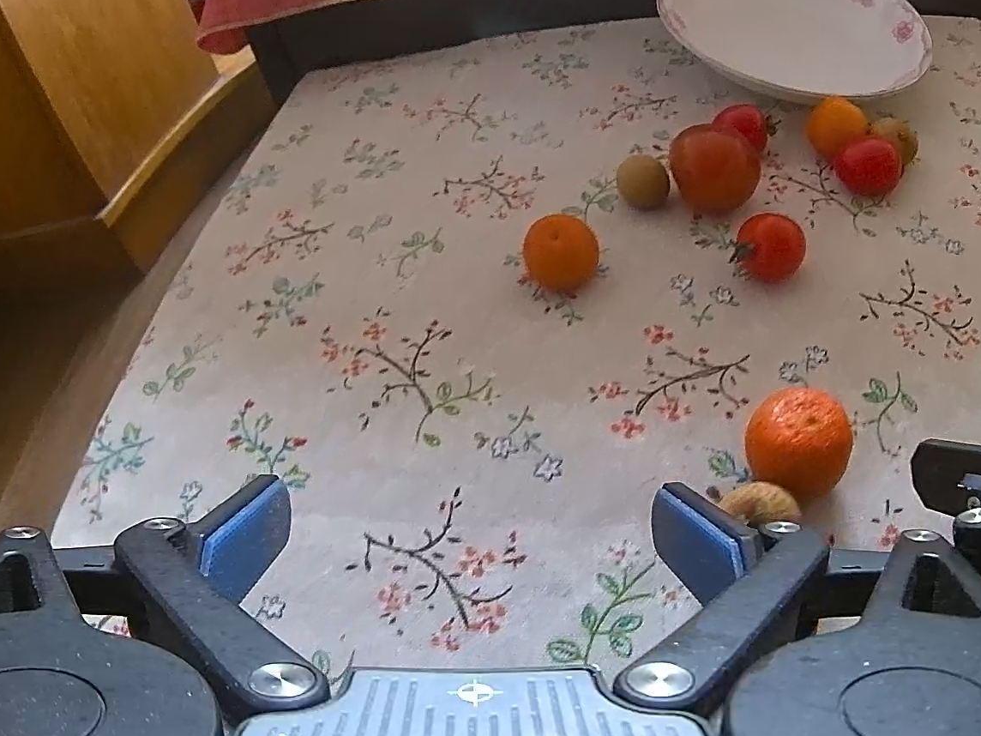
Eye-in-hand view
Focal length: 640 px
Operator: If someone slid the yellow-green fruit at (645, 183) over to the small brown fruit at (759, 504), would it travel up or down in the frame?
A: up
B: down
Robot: B
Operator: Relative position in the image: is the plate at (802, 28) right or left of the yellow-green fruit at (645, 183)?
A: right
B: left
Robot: A
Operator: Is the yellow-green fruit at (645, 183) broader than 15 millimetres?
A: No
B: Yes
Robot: B
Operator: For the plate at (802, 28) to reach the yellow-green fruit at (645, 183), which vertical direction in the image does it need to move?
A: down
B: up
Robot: A
